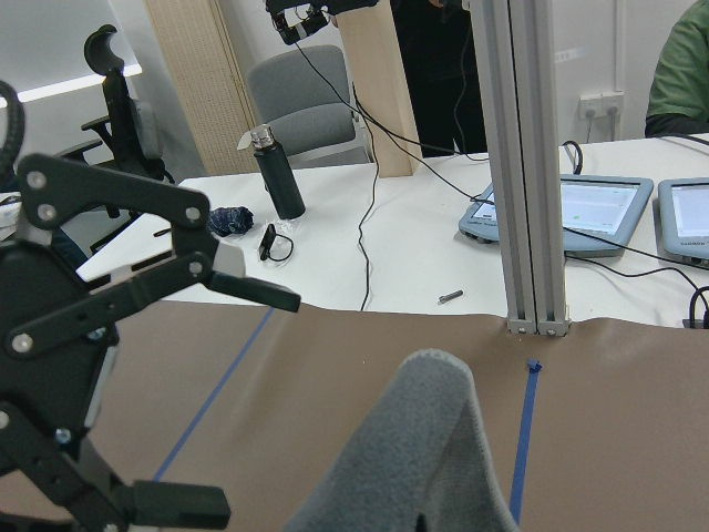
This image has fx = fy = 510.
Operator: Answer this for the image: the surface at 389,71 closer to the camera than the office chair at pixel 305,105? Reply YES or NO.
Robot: YES
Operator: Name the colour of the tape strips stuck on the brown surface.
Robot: Blue
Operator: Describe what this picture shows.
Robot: A black robotic gripper and a grey piece of fabric are seen over a brown-covered work surface, with a white table holding a dark bottle, cables and tablet-like devices behind it, and chairs and people in the background.
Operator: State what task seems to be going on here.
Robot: Handling a grey cloth
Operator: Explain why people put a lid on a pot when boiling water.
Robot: A lid traps heat, so the water boils faster.
